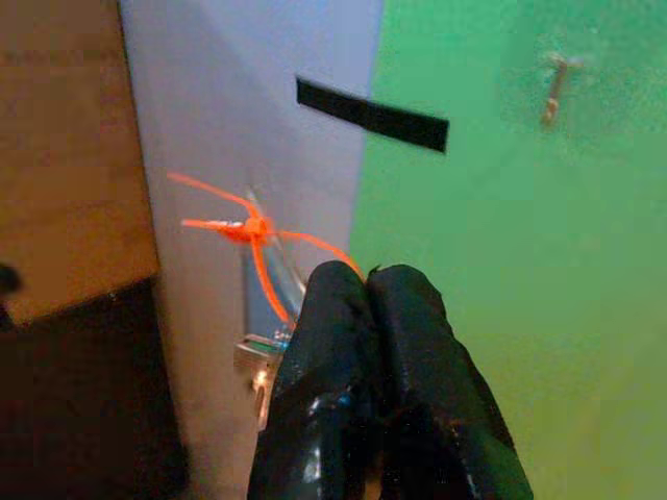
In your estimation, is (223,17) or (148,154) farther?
(148,154)

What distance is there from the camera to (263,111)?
0.315 metres

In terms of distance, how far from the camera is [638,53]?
0.520 ft

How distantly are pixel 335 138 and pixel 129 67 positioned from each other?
29.2 cm

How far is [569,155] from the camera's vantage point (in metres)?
0.184

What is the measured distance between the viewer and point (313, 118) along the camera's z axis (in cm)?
28.1

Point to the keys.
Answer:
(262, 314)

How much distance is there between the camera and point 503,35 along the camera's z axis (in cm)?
18.5

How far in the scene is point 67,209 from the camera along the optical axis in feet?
1.429

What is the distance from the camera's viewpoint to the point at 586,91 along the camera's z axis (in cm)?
17.2

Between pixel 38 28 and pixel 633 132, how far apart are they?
0.450m

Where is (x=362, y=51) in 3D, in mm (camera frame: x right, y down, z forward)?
(16, -110, 237)

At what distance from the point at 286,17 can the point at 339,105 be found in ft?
0.225

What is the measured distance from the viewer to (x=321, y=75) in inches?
10.38

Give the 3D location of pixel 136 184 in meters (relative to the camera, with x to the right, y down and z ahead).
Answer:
(-0.227, -0.070, 0.481)

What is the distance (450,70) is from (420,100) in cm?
2.2

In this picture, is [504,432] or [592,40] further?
[592,40]

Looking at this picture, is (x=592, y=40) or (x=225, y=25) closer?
(x=592, y=40)
